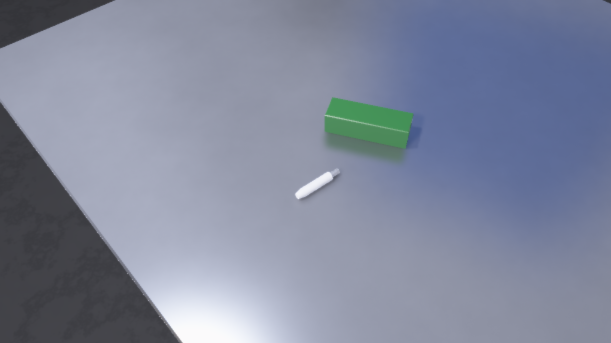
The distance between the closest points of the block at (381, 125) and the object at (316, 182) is 2 inches.
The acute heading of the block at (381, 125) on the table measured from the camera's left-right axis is 18°.
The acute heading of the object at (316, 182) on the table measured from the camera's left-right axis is 37°.
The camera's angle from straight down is 39°.
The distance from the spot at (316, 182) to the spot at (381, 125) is 4 inches.
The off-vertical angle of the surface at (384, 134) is 0°.
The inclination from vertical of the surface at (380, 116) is 90°.
